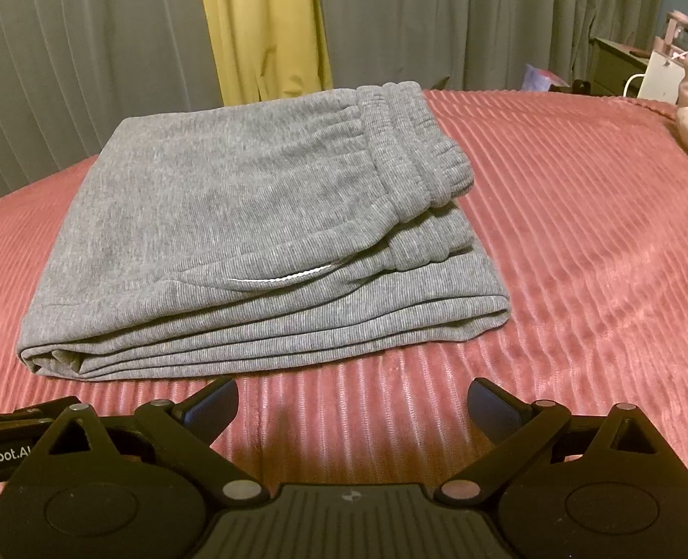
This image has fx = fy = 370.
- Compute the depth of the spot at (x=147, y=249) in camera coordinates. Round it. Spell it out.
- twenty-four centimetres
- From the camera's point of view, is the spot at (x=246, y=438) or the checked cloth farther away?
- no checked cloth in view
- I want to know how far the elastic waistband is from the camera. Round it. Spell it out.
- twenty-one centimetres
